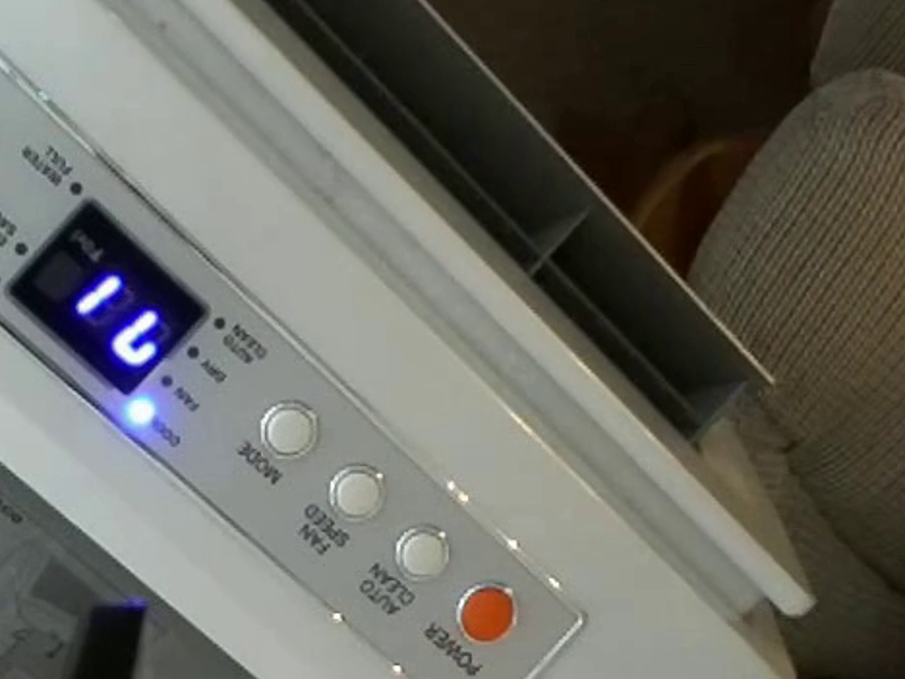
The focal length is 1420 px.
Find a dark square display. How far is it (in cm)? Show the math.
Location: (95, 291)
Endpoints: (46, 243), (165, 354)
Apparent size = √((165 − 46)² + (354 − 243)²) = 163 px
Actual size ≈ 4.0 cm
Distance from the camera = focal length × actual size / apparent size = 1420 × 4.0 / 163 = 34.8 cm
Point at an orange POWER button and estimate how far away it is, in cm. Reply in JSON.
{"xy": [490, 610], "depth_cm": 38.8}
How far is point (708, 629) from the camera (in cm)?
40.5
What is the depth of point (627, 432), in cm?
39.8
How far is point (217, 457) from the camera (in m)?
0.367
